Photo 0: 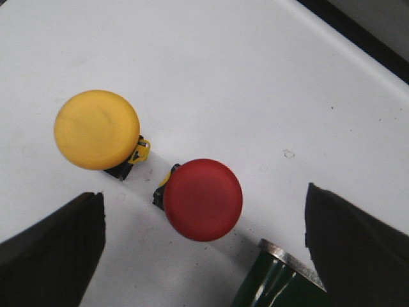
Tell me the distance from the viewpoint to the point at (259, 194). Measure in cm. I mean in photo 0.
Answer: around 23.3 centimetres
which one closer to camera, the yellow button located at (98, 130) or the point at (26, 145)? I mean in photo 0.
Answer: the yellow button located at (98, 130)
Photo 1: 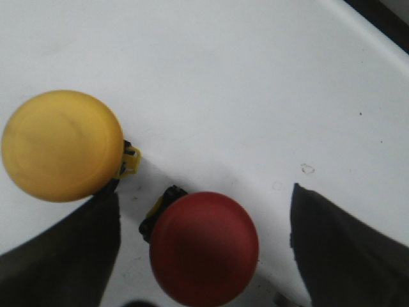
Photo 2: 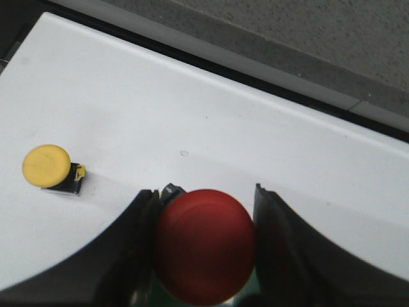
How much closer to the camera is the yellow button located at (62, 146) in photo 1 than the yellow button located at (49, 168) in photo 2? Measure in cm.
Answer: 16.3 centimetres
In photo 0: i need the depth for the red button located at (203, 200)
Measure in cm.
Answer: around 14.9 centimetres
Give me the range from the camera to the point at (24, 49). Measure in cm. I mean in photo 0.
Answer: around 22.4 centimetres
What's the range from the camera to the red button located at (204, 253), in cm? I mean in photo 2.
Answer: around 10.3 centimetres
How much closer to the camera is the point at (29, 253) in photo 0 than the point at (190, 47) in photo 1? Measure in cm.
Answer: 12.8 centimetres
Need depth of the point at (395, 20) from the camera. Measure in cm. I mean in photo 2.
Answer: around 35.6 centimetres
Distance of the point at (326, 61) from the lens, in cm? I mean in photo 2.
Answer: around 32.3 centimetres
